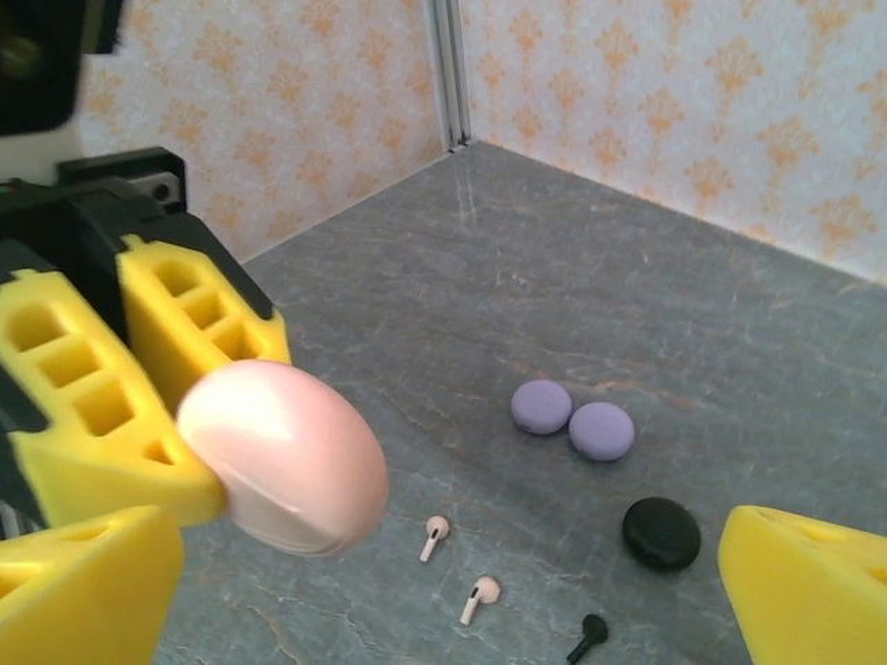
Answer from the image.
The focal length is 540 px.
(1) Along the line the hand is pointing, how far ahead of the fingertips does the pinkish-white earbuds @ (435, 535) lie? Use a full sentence.
Solution: The gripper's remaining advance to be level with the pinkish-white earbuds @ (435, 535) is 21.4 centimeters.
(2) gripper cam: up or down to line up with the black earbud @ (589, 635)? Use a full sentence.
Solution: From the wrist cam's viewpoint, getting the tool on the black earbud @ (589, 635) means going down.
(3) 30 centimeters forward along the gripper axis — would that still leave it short of the black earbud @ (589, 635)?
Solution: no
(4) need to line the fingers up with the black earbud @ (589, 635), which way, left or right? Use a full sentence.
Solution: Aligning the TCP with the black earbud @ (589, 635) requires a shift to the right.
(5) Estimate how far the pinkish-white earbuds @ (435, 535) sits to the left or right of the gripper tips. Use a full sentence.
Solution: The left/right displacement of the pinkish-white earbuds @ (435, 535) relative to the tool tip is 1.0 centimeters to the left.
